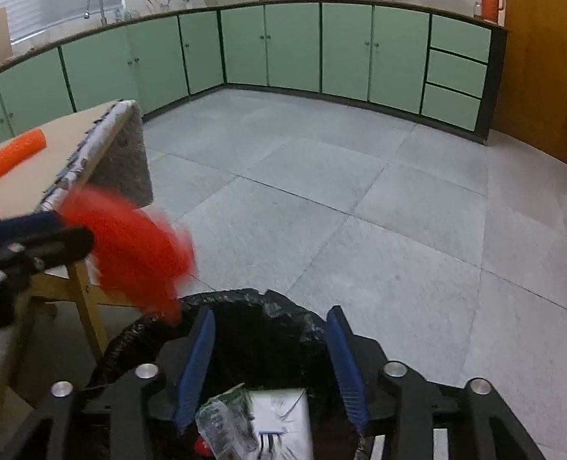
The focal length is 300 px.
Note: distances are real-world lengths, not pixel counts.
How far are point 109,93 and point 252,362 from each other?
1884 millimetres

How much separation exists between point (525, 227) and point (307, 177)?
95.4cm

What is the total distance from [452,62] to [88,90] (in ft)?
7.12

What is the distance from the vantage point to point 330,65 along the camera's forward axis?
1793 millimetres

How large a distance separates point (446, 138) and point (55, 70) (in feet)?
7.61

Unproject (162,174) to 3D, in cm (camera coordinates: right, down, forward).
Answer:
(-54.0, -25.4, 125.2)

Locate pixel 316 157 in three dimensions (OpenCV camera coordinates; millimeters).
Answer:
(150, -325, 1305)

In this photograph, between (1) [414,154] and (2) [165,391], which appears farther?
(1) [414,154]

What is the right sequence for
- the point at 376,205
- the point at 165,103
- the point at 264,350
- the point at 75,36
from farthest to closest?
the point at 165,103 > the point at 75,36 > the point at 376,205 > the point at 264,350

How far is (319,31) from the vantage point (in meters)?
1.67

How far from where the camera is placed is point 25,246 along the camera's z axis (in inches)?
3.66

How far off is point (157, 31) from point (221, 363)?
6.959 ft

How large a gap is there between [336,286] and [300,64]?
176.2 cm

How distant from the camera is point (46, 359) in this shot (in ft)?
1.92

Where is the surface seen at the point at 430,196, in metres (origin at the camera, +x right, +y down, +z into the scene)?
(0.583, -0.136, 1.076)

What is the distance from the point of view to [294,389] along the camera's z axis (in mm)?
365

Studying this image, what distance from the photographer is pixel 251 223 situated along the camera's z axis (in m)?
0.97

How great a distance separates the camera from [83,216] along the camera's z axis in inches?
5.38

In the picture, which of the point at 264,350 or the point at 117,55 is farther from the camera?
the point at 117,55

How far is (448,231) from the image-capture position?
0.92 metres

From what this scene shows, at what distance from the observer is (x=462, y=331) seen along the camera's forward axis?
63.1 cm

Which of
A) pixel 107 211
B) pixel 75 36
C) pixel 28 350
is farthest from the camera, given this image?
pixel 75 36

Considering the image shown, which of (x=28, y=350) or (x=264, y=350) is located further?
(x=28, y=350)
